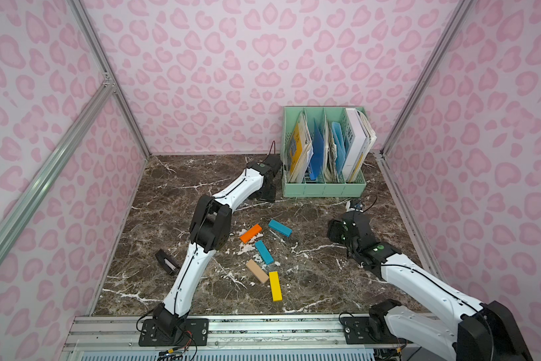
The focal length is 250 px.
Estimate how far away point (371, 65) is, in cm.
94.3
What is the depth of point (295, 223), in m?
0.99
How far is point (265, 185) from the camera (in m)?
0.78
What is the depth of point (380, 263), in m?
0.58
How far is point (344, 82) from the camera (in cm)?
99.9
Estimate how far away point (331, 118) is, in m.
1.06
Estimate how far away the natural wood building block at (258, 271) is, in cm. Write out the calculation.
True size ≈ 9.4 cm
Endpoints: (248, 261), (267, 281)
Size in the image = sqrt((267 - 248)^2 + (281 - 261)^2) = 28 px
Distance from the camera = focal length * true size / size in the image = 250 * 9.4 / 28 = 83.9 cm
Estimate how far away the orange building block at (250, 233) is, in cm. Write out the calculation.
True size ≈ 9.2 cm
Endpoints: (241, 240), (260, 226)
Size in the image = sqrt((260 - 241)^2 + (240 - 226)^2) = 24 px
Distance from the camera = focal length * true size / size in the image = 250 * 9.2 / 24 = 95.8 cm
